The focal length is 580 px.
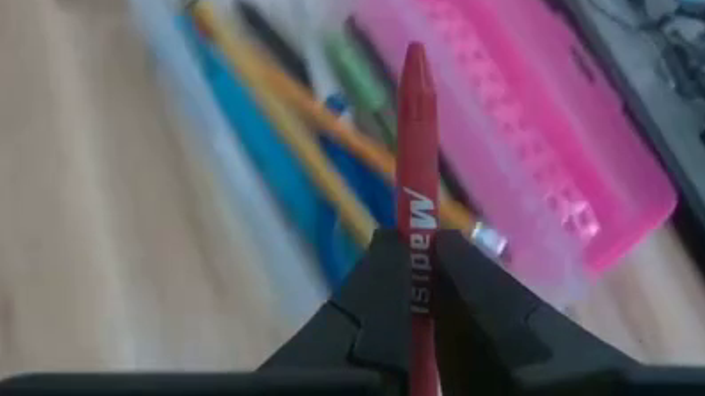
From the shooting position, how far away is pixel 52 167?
0.666ft

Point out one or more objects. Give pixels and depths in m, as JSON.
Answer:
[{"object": "red pencil", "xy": [418, 194], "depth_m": 0.104}]

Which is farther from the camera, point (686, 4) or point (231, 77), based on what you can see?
point (686, 4)

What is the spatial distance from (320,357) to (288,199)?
169mm

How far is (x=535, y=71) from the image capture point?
0.378m

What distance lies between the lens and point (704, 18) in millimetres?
2903

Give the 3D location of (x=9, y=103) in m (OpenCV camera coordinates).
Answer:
(-0.123, -0.034, 0.204)

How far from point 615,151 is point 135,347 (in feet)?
0.982

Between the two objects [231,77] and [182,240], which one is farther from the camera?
[231,77]

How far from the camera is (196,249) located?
0.217 meters

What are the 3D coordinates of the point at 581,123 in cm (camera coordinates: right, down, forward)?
(14.8, -4.8, 36.7)

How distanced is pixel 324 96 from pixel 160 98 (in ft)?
0.229

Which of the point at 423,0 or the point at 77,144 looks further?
the point at 423,0

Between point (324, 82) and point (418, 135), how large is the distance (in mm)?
166

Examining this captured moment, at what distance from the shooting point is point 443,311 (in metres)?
0.083

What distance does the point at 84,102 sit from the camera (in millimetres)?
219

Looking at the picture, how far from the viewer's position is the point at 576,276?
0.829 ft

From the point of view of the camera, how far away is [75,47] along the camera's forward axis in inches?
8.92
